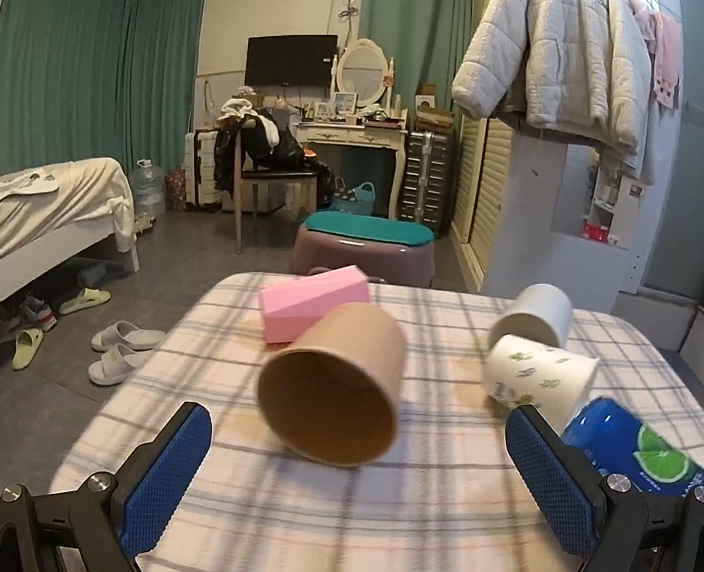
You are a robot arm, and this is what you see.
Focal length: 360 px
**Tell me the distance from the camera to point (x=517, y=52). Reply in plain English.**
The depth is 79.4 cm.

**How far apart are point (x=238, y=568) and point (x=507, y=325) in real space, point to point? Reply in plain English.**
Around 27.1 cm, point to point.

**Along the viewing direction, how far away is point (x=336, y=78)? Reply in plain English.**
Approximately 236.2 cm.

**How much further away from here is point (x=583, y=162) than point (x=507, y=325)? Reply in plain English.**
89.5 cm, approximately.

**does point (x=404, y=24) sit closer to the lens than point (x=238, y=568) does
Return a boolean.**
False

**i need the depth for point (x=294, y=230)
Reply in plain English.**
I'd say 230.0 cm.

**Estimate how far point (x=517, y=52) lies from point (x=294, y=230) in the physical scene. Reply in plain English.**
Roughly 175.9 cm in a straight line.

